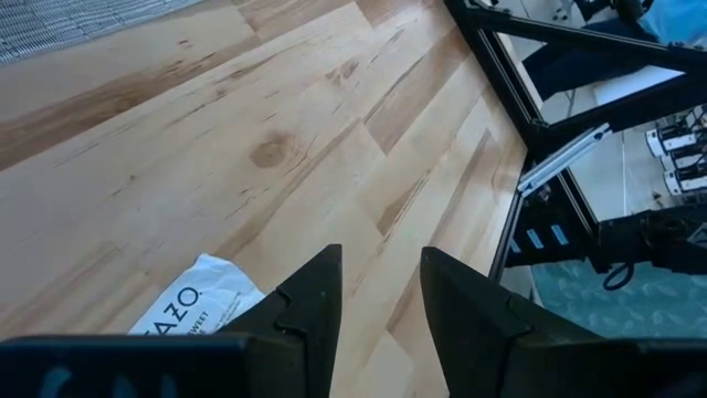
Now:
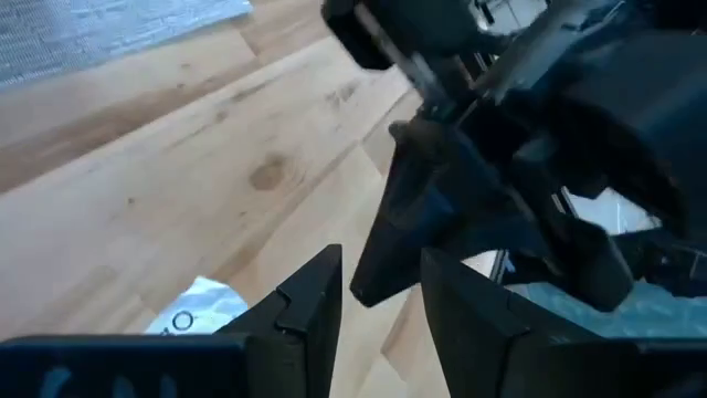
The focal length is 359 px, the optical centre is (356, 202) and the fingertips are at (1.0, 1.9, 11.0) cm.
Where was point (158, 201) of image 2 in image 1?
[159, 178]
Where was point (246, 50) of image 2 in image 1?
[245, 26]
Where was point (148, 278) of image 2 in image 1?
[153, 253]
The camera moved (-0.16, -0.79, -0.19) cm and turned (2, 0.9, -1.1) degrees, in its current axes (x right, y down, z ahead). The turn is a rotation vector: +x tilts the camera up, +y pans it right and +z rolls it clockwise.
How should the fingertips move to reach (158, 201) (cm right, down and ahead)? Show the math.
Same point in image 1: (159, 178)
Lens distortion: small
Without the rotation = (159, 178) rotated by (-2, -0.9, 1.1) degrees = (152, 187)
Disparity in y = 187 − 201 = -14 px
Pixels from centre = 187 − 202 = -15 px
Depth = (focal length × move down − pixels from centre × move ahead) ÷ disparity = (359 × (-0.79) − (-15) × (-0.19)) ÷ (-14) = (-283.61 − 2.85) ÷ (-14) = -286.46 ÷ (-14) = 20.5 cm
Right of the camera = (x − centre x) × depth ÷ focal length = (158 − 356) × 20.5 ÷ 359 = -11.3 cm
Down from the camera = (y − centre y) × depth ÷ focal length = (201 − 202) × 20.5 ÷ 359 = -0.1 cm
Offset = (right, down, depth) − fingertips = (-11.3, -0.1, 20.5) − (1.0, 1.9, 11.0) = (-12.3, -2.0, 9.5) cm
Is that point where the fingertips would close? no
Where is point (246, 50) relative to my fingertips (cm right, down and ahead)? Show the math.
Same point in image 1: (245, 26)
Lens distortion: small
Without the rotation = (245, 26) rotated by (-2, -0.9, 1.1) degrees = (244, 38)
Disparity in y = 38 − 50 = -12 px
Pixels from centre = 38 − 202 = -164 px
Depth = (focal length × move down − pixels from centre × move ahead) ÷ disparity = (359 × (-0.79) − (-164) × (-0.19)) ÷ (-12) = (-283.61 − 31.16) ÷ (-12) = -314.77 ÷ (-12) = 26.2 cm
Right of the camera = (x − centre x) × depth ÷ focal length = (246 − 356) × 26.2 ÷ 359 = -8.0 cm
Down from the camera = (y − centre y) × depth ÷ focal length = (50 − 202) × 26.2 ÷ 359 = -11.1 cm
Offset = (right, down, depth) − fingertips = (-8.0, -11.1, 26.2) − (1.0, 1.9, 11.0) = (-9.0, -13.0, 15.2) cm
Is that point where the fingertips would close? no
